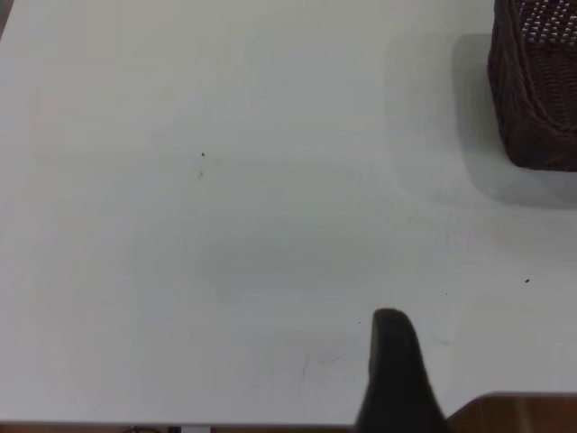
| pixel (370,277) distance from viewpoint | 45 cm. |
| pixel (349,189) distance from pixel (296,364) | 16 cm. |
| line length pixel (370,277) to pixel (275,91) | 21 cm. |
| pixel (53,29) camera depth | 56 cm. |
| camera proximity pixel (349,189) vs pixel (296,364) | Pixel (296,364). |
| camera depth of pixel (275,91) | 54 cm. |
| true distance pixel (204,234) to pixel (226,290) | 5 cm. |
